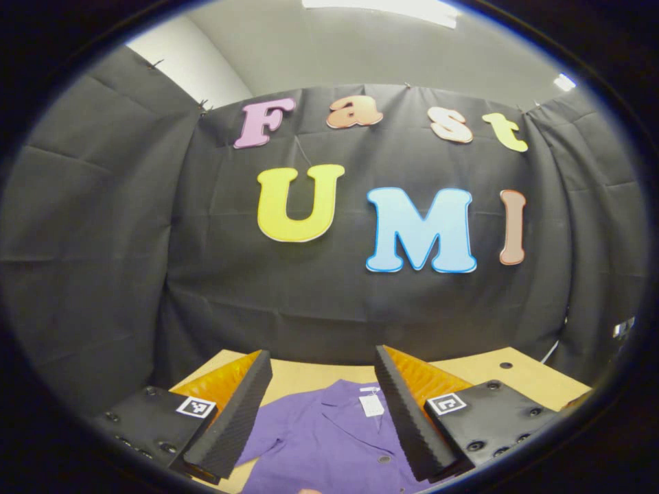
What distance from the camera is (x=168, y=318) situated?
0.872 m

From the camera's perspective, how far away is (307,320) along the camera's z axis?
77.9 cm

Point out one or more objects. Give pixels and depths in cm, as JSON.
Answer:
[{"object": "collar", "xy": [346, 397], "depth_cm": 49.0}]

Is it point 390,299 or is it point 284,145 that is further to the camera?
point 284,145

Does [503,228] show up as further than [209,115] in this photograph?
No

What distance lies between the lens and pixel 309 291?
0.796 m

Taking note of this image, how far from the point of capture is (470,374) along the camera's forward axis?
0.533 m

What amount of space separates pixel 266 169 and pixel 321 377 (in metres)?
0.988

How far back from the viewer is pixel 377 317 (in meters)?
0.737

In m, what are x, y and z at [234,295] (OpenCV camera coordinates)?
(-0.398, 0.230, 0.839)

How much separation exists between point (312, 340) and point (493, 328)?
74.3cm

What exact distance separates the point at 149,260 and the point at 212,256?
1.209 ft

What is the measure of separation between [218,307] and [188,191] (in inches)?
28.25

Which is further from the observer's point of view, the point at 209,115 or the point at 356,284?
the point at 209,115

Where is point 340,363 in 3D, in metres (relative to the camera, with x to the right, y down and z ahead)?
(0.045, 0.513, 0.739)

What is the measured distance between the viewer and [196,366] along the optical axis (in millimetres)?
843

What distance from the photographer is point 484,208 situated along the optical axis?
704 millimetres

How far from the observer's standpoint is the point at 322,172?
0.872 metres
